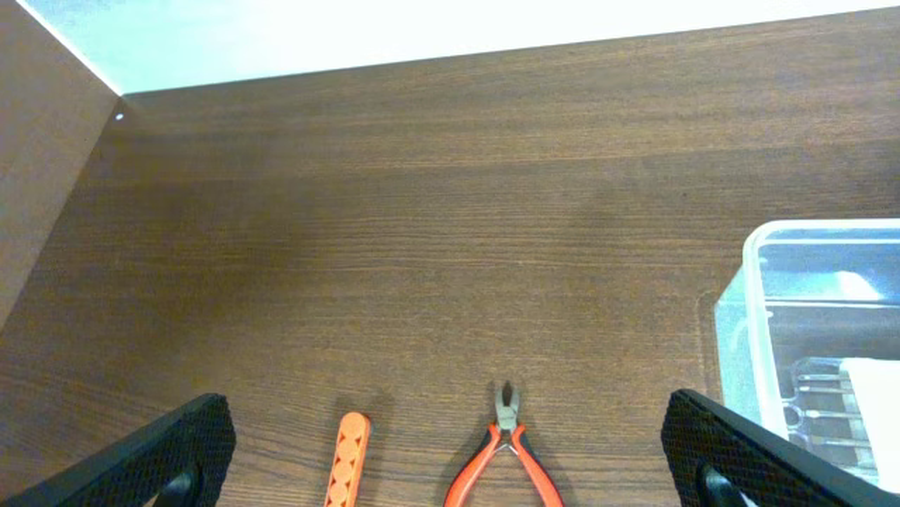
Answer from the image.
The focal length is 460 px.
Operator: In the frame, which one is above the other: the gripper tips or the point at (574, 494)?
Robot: the gripper tips
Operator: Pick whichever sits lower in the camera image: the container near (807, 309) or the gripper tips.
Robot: the gripper tips
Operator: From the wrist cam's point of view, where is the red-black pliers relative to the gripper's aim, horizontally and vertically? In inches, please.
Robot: right: 1.5; down: 6.8
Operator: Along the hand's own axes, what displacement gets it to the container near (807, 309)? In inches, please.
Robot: right: 9.8; down: 4.0; forward: 7.7
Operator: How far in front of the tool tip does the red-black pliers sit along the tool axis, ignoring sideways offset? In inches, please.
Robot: 6.3
